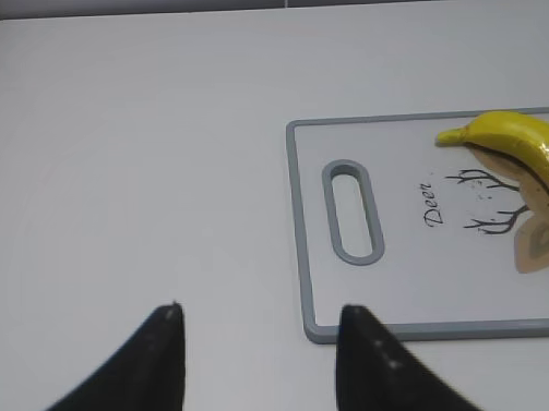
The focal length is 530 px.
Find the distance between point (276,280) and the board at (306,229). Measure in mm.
54
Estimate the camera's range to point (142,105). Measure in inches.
22
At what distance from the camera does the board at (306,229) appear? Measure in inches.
17
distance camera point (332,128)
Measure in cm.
52
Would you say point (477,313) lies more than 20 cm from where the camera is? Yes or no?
Yes.
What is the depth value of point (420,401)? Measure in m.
0.08
